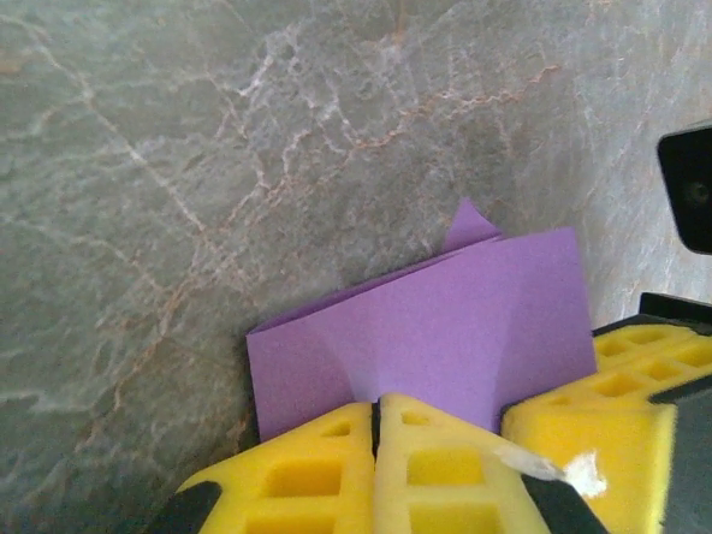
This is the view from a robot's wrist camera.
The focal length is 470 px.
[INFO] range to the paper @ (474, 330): 4.5 inches
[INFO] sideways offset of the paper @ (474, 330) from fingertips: right: 0.8 inches
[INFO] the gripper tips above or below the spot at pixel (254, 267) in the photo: below
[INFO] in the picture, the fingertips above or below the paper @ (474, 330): below
